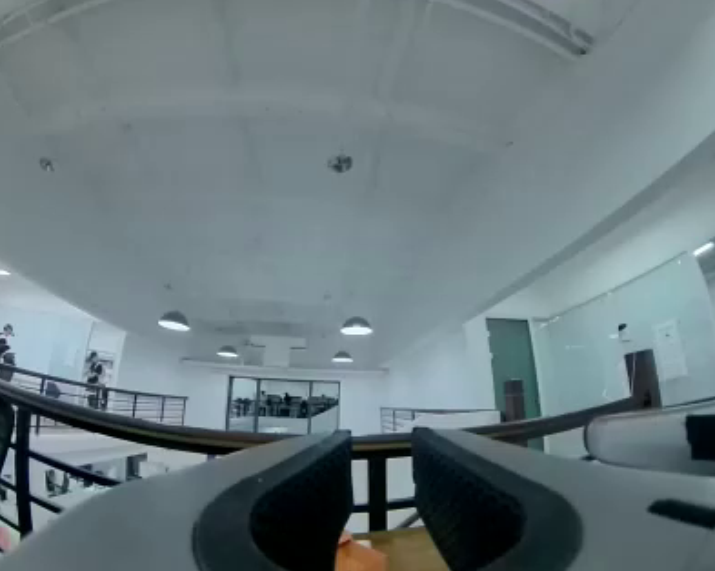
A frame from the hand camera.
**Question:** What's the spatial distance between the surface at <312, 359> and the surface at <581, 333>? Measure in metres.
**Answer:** about 5.56 m

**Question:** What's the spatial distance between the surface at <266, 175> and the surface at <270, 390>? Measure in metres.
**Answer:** about 5.30 m

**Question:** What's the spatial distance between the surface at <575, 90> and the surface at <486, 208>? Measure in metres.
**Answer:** about 1.46 m

